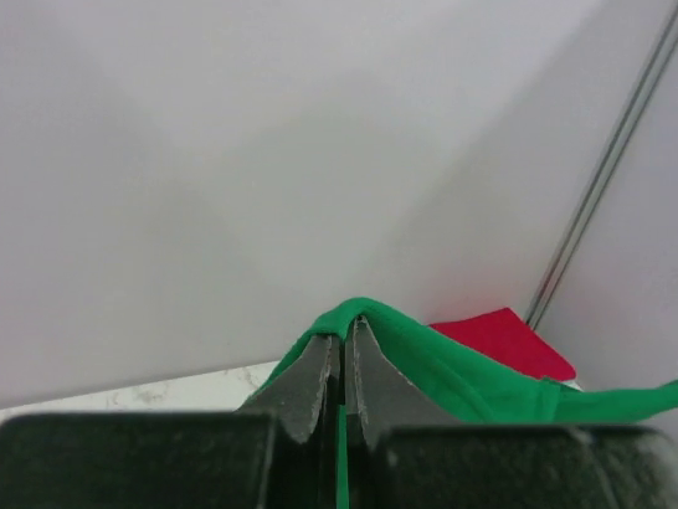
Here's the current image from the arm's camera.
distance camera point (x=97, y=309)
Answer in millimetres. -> Around 678 millimetres
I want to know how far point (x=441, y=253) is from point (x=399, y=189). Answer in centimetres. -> Around 18.3 centimetres
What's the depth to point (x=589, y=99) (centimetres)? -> Around 83.1 centimetres
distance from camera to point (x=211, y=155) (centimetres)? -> Around 62.5 centimetres
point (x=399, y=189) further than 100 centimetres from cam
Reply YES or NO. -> NO
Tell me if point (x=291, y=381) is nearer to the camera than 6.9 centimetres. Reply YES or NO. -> NO
